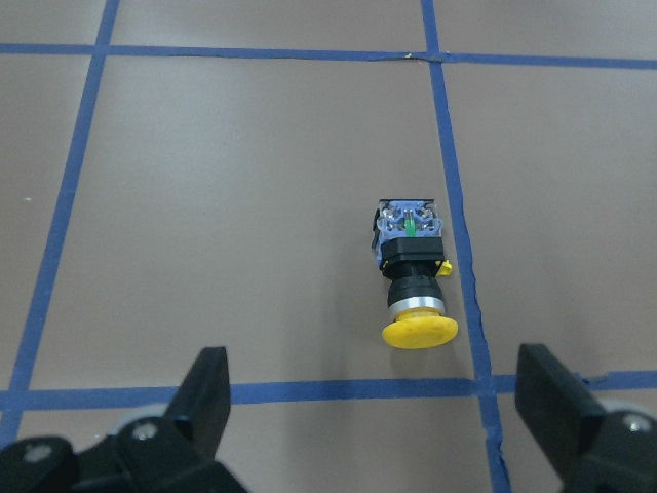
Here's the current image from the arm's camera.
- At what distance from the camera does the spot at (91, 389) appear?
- ~24.3 centimetres
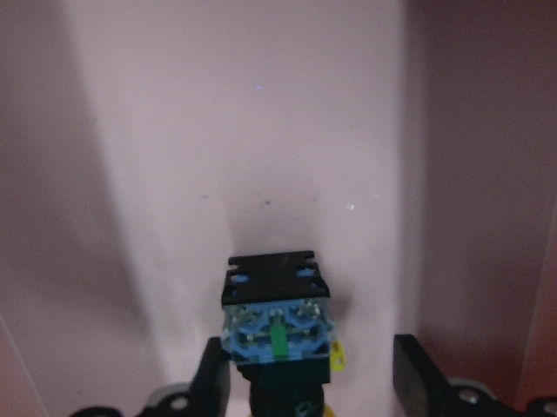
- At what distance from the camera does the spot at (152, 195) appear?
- ~13.8 centimetres
